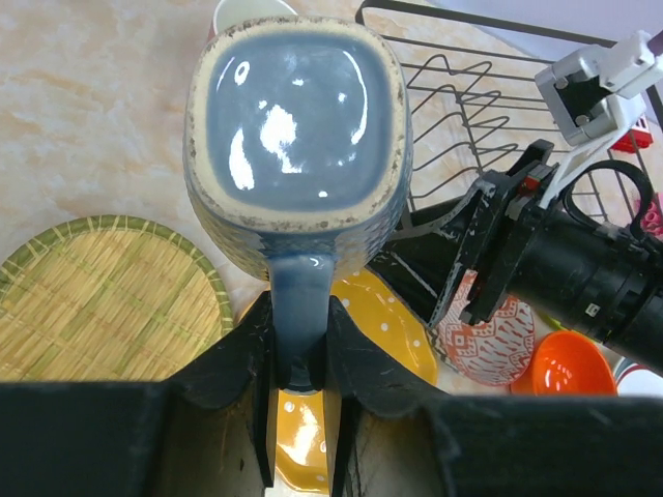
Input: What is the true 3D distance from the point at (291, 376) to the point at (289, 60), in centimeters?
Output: about 7.3 cm
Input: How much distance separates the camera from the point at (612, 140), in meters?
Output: about 0.221 m
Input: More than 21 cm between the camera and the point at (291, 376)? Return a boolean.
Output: false
